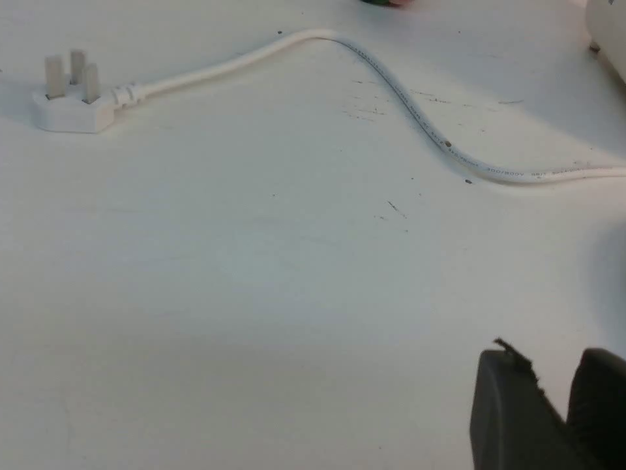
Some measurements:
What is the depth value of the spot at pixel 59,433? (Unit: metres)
0.199
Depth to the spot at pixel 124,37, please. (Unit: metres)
0.378
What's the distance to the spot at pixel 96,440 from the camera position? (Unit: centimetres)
20.1
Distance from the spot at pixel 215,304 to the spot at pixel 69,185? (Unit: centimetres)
9.4
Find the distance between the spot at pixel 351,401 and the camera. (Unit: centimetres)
23.4
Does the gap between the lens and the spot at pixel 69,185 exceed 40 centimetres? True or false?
False
